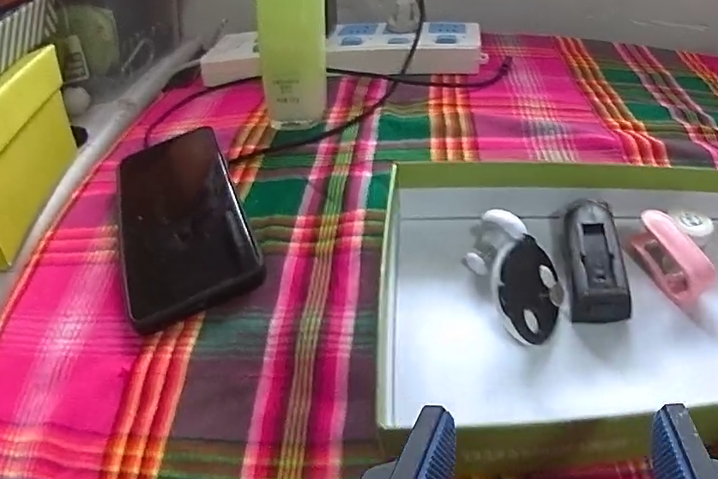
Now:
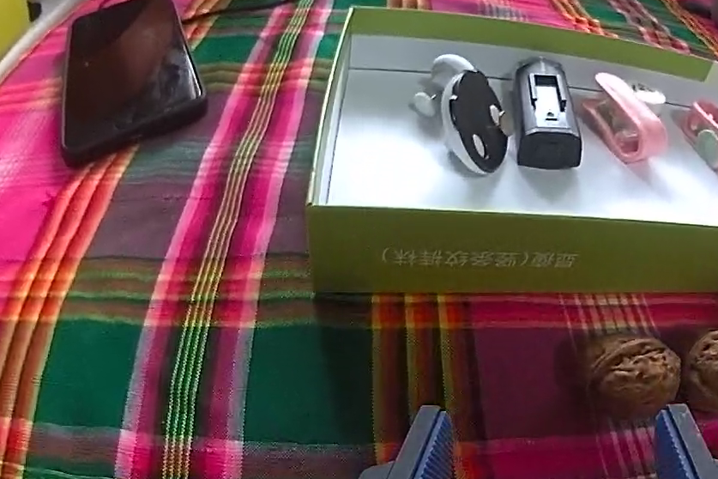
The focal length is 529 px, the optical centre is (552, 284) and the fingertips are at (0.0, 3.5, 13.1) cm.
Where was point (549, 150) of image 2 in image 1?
[601, 309]
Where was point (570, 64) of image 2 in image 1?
[617, 199]
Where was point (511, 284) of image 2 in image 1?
[570, 461]
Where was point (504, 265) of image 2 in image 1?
[563, 452]
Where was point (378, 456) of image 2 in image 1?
out of view
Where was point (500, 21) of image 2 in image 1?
[545, 150]
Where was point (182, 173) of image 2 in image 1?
[251, 350]
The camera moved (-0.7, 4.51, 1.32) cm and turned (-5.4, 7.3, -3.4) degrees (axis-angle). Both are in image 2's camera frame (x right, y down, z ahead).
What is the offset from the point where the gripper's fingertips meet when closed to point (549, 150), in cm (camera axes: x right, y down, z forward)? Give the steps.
Same point in image 1: (601, 309)
Lens distortion: small
With the camera's turn undone = (601, 309) rotated by (5.4, -7.3, 3.4) degrees = (533, 260)
Disparity in y = 260 - 150 = 110 px
Pixels from centre = 260 - 284 = -24 px
Depth = (focal length * move down - pixels from centre * move ahead) / disparity = (529 * 4.51 - (-24) * 1.32) / 110 = (2385.79 - (-31.68)) / 110 = 2417.47 / 110 = 22.0 cm
Right of the camera = (x - centre x) * depth / focal length = (549 - 552) * 22.0 / 529 = -0.1 cm
Down from the camera = (y - centre y) * depth / focal length = (150 - 284) * 22.0 / 529 = -5.6 cm
Offset = (right, down, depth) - fingertips = (-0.1, -5.6, 22.0) - (0.0, 3.5, 13.1) = (-0.1, -9.1, 8.9) cm
Between the fingers? no
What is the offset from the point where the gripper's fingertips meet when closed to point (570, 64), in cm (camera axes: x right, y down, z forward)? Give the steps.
Same point in image 1: (617, 199)
Lens distortion: too large to triangulate
Depth by eye ≈ 26.7 cm
Right of the camera ≈ 1.0 cm
Down from the camera ≈ -11.8 cm
Offset = (right, down, depth) - fingertips = (1.0, -11.8, 26.7) - (0.0, 3.5, 13.1) = (1.0, -15.3, 13.6) cm
Between the fingers? no
